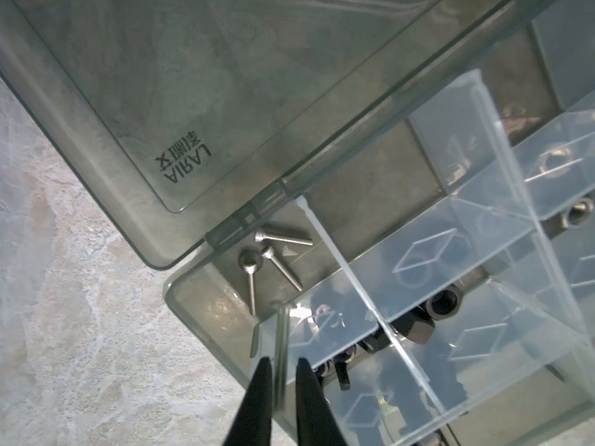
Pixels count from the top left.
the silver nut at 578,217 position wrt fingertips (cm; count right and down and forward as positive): 17.7, -1.8, 7.7
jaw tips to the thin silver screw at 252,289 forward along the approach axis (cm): 6.5
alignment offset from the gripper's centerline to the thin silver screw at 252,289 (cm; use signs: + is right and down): -2.0, 2.4
